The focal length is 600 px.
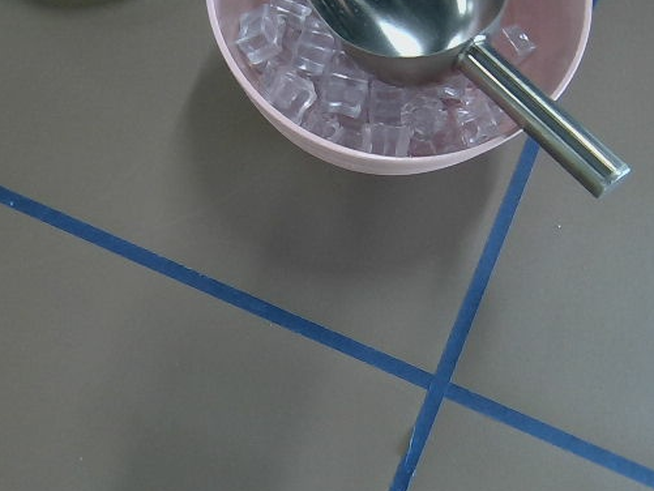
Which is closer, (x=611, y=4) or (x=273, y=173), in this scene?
(x=273, y=173)

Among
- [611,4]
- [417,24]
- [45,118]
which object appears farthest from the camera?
[611,4]

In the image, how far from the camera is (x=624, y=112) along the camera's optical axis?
0.411 metres

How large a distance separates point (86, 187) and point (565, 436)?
33.3 centimetres

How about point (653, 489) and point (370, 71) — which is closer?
point (370, 71)

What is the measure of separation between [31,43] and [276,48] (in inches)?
6.87

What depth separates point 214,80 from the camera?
40.0 cm

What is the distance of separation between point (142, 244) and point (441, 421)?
21.3cm

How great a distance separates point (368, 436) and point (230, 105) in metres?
0.228

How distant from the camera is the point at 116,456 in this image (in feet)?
1.139

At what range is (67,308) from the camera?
0.363 meters

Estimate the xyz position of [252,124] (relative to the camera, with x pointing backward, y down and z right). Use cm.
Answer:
(-39.5, -7.9, -4.9)

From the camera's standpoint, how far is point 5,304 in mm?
361

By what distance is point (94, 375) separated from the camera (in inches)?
14.02

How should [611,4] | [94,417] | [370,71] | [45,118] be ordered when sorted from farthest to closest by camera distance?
[611,4] > [45,118] > [94,417] > [370,71]

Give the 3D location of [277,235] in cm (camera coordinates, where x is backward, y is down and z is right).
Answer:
(-38.0, -0.6, -3.1)

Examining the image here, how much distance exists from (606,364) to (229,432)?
0.771 feet

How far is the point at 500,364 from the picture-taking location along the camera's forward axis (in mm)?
371

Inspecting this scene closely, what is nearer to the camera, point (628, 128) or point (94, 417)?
point (94, 417)

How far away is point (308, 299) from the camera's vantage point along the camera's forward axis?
0.373m

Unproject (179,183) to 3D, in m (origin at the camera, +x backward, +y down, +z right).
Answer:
(-0.384, -0.039, -0.094)

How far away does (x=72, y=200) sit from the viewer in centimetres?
37.8

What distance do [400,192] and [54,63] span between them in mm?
242
